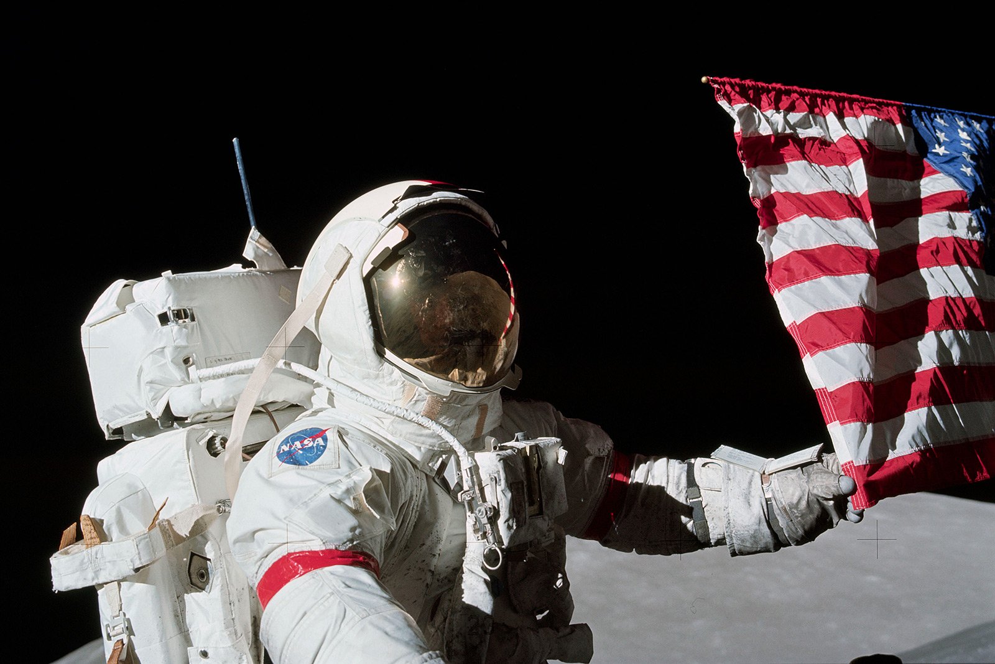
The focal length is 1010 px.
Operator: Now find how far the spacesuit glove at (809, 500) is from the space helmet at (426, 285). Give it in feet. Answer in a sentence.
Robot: It comes to 2.1 ft.
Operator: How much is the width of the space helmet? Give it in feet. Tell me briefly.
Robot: About 1.0 ft, judging by the image.
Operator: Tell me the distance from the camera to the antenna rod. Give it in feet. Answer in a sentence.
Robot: It's about 5.6 ft away.
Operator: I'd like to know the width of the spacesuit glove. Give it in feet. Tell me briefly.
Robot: Maybe 0.5 ft.
